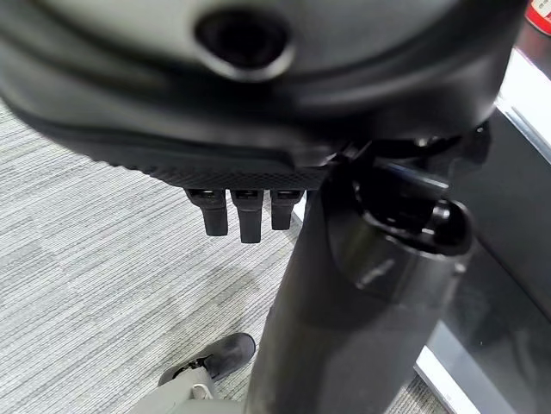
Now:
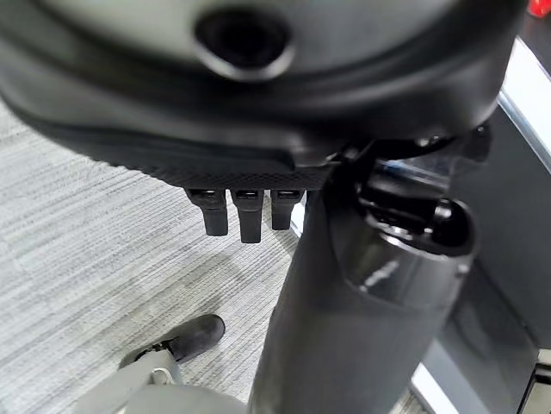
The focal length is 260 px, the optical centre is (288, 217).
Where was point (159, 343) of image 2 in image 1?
[195, 361]
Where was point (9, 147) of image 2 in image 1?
[64, 182]
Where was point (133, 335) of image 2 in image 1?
[170, 352]
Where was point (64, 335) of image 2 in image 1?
[110, 353]
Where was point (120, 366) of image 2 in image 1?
[160, 383]
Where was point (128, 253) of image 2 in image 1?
[166, 274]
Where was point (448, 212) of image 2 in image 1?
on the gripper
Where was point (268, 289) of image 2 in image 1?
hidden
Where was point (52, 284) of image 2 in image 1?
[100, 304]
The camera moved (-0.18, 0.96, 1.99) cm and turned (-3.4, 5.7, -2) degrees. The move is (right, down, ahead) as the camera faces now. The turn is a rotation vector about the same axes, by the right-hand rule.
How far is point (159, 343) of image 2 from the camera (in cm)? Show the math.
Same point in image 1: (195, 361)
Lens distortion: small
Corrected for the turn = (195, 361) rotated by (3.4, -5.7, 2) degrees = (163, 343)
Disparity in x = 163 - 159 = 4 px, too small to triangulate
Depth by eye ≈ 52.0 cm
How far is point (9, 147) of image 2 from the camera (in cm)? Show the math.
Same point in image 1: (64, 182)
Lens distortion: small
Corrected for the turn = (64, 182) rotated by (3.4, -5.7, 2) degrees = (13, 153)
Disparity in y = 153 - 147 = 6 px, too small to triangulate
Depth by eye ≈ 54.6 cm
